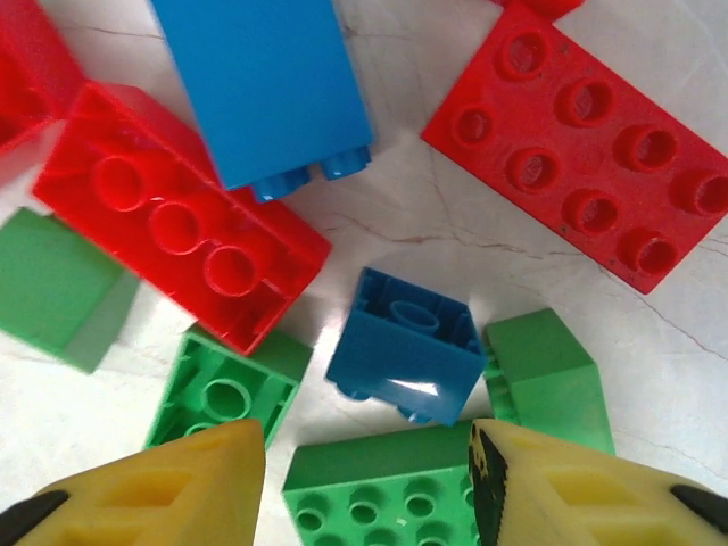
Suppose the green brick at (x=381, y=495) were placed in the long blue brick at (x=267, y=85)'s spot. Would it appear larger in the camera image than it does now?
yes
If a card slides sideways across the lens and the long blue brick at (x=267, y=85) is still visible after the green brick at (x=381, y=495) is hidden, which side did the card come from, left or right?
right
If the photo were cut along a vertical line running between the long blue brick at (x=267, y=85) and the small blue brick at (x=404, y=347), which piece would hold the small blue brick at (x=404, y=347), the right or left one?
right
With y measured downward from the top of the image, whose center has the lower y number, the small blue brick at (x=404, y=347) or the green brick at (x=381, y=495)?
the small blue brick
